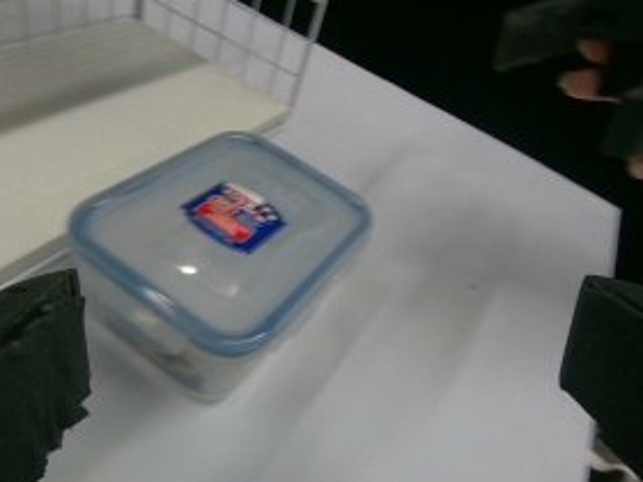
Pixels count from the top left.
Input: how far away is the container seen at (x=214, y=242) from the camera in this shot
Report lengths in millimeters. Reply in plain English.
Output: Looking through the camera, the container seen at (x=214, y=242) is about 199 mm away.
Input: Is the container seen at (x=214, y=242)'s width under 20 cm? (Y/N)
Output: Y
